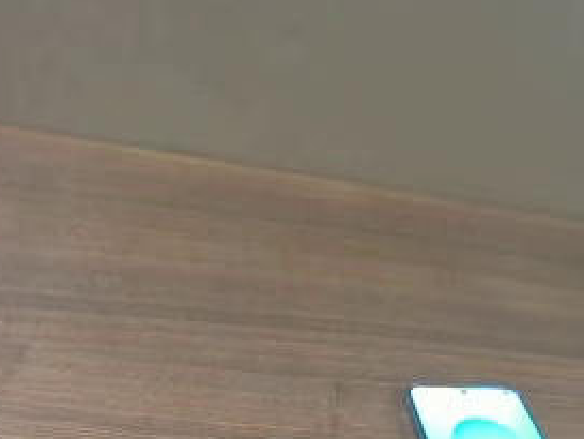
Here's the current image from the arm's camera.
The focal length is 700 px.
Question: Quick one: depth of the point at <555, 251>?
(1) 35.1 centimeters
(2) 57.9 centimeters
Answer: 2

Question: For this image, determine the depth of the point at <546, 412>.
(1) 25.2 centimeters
(2) 16.4 centimeters
(3) 59.4 centimeters
(4) 38.7 centimeters
Answer: 4

Question: How far is the point at <315, 97> beyond the point at <424, 420> as seen from the camera?
(1) 13.2 centimeters
(2) 7.1 centimeters
(3) 3.9 centimeters
(4) 24.3 centimeters
Answer: 4

